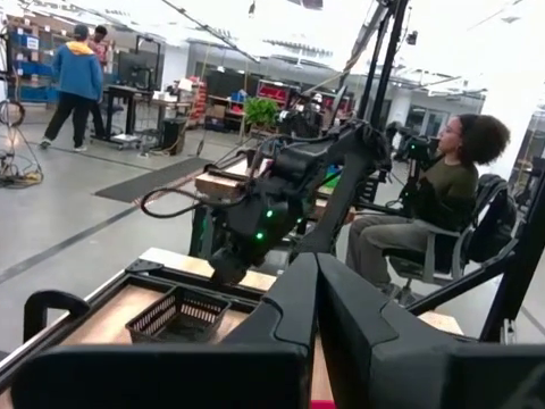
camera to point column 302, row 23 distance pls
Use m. 4.785 m
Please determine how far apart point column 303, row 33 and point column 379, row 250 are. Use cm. 378.4 cm
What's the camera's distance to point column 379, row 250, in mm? 1999 mm
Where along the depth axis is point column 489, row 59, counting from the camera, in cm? 430.4 cm
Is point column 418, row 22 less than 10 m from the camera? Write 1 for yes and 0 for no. 1
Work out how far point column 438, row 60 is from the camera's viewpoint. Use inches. 177.5 in
